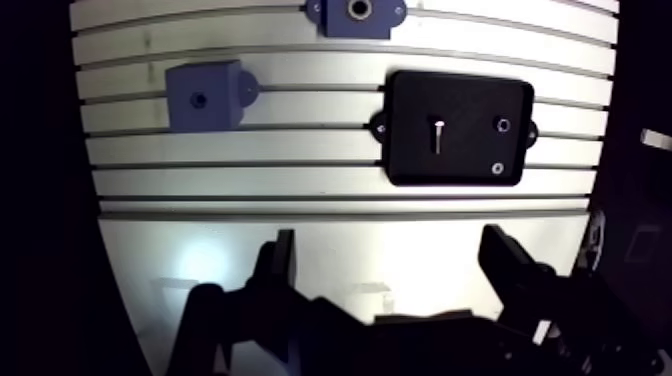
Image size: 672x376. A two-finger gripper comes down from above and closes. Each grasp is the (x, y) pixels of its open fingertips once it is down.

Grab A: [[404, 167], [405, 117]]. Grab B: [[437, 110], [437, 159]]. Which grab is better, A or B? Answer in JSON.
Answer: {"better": "B", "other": "misses"}

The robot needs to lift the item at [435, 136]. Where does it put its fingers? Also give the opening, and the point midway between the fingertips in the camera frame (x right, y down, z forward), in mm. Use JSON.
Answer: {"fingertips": [[423, 136], [449, 135]], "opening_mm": 36, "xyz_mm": [150, -73, 483]}

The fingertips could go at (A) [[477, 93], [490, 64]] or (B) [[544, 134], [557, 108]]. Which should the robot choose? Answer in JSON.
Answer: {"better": "A", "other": "misses"}

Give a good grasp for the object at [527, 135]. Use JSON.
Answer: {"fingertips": [[471, 88], [473, 67]]}

